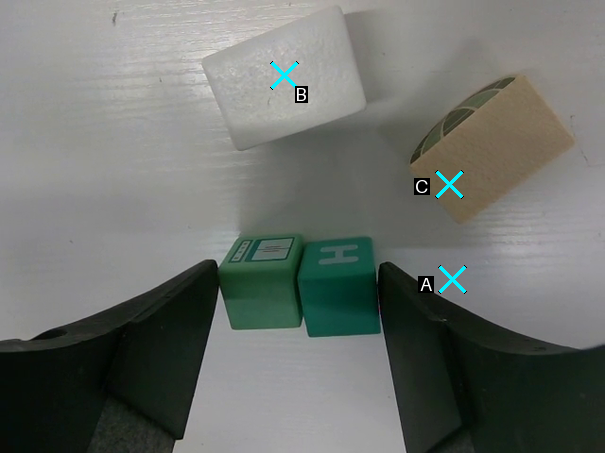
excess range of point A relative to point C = 38 millimetres.
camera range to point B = 110 millimetres.
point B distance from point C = 66 millimetres.
